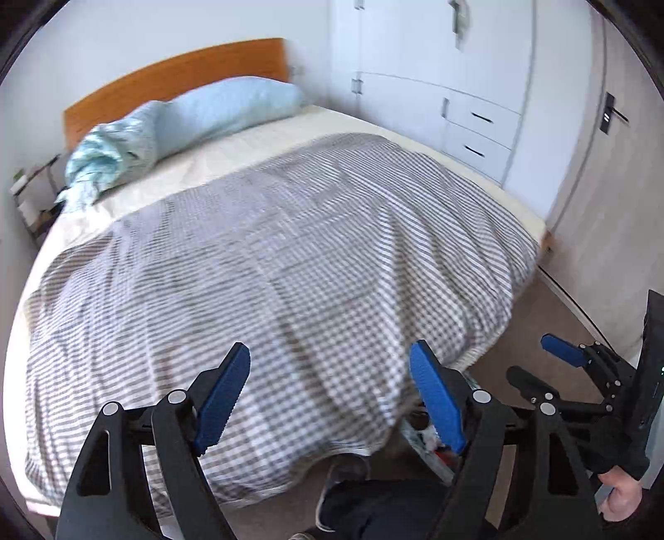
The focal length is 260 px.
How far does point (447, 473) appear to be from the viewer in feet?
1.314

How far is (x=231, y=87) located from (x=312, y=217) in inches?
43.18

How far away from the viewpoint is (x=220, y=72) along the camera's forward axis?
1.218 metres

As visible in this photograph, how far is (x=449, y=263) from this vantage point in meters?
0.458

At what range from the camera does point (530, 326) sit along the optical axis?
2.795 feet

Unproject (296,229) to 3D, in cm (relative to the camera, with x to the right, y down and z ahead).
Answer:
(-6.6, -10.6, 53.2)

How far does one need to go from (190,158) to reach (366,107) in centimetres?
137.5

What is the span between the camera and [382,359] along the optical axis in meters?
0.334

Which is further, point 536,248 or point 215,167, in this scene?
point 215,167

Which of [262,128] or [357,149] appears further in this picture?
[262,128]

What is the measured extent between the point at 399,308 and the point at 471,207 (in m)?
0.409

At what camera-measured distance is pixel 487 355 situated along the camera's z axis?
2.573ft

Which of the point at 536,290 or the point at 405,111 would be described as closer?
the point at 536,290

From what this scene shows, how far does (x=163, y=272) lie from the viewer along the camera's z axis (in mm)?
444

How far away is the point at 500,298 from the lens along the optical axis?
15.97 inches

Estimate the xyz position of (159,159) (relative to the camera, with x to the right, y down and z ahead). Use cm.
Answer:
(-82.6, -58.9, 95.6)

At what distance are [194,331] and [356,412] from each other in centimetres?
26.2

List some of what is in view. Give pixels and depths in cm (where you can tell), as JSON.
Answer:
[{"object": "light blue pillow", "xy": [224, 108], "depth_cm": 98.5}, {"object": "shoe", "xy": [344, 478]}, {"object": "bed", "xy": [269, 258], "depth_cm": 47.8}, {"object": "bag", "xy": [423, 440], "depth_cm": 46.7}]
